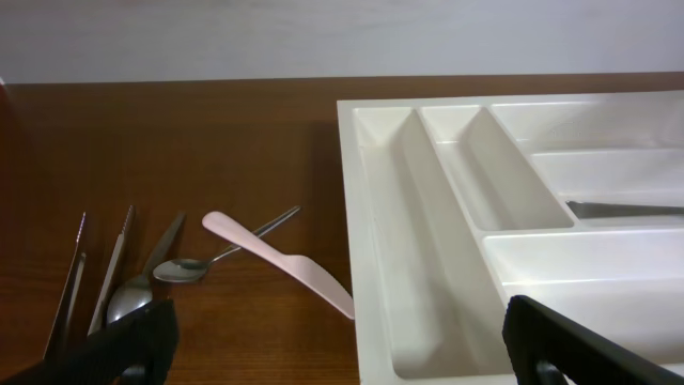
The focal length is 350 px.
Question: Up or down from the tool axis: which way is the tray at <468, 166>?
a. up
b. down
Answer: b.

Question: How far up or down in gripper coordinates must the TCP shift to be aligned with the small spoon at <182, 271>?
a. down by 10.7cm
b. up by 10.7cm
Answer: a.

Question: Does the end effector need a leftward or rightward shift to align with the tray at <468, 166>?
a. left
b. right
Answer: b.

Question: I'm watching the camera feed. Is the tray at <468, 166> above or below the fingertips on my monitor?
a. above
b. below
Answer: a.

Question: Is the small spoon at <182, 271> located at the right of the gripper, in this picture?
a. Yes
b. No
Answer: b.

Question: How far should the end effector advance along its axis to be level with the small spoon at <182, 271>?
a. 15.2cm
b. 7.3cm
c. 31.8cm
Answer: a.

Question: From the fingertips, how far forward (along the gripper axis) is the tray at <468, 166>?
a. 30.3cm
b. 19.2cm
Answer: a.

